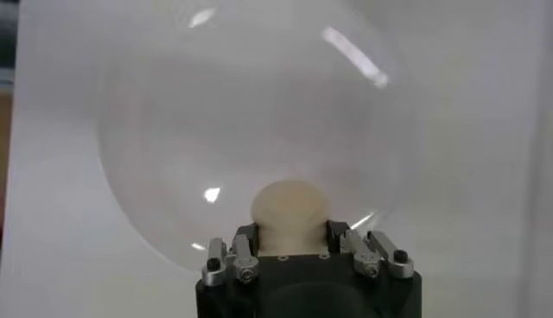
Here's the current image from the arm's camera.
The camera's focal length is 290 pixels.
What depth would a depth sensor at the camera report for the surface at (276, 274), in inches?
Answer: 5.9
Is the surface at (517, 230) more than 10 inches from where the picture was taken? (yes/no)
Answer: Yes
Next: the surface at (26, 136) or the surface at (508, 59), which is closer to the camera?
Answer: surface at (26, 136)
